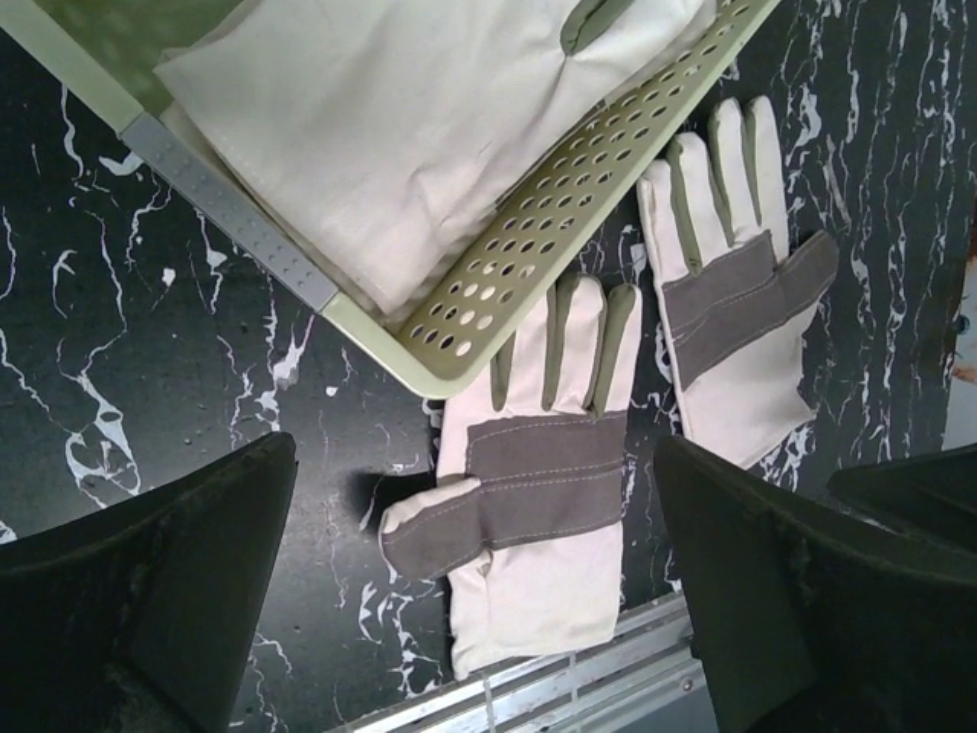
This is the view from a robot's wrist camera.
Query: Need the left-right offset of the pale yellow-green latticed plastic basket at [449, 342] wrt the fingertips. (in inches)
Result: That's 0.5 in to the left.
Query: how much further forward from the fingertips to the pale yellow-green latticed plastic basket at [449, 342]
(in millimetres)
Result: 103 mm along the approach axis.
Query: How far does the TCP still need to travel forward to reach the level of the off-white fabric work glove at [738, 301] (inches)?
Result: 9.2 in.
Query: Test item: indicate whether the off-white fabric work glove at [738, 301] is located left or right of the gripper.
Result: I'm going with right.
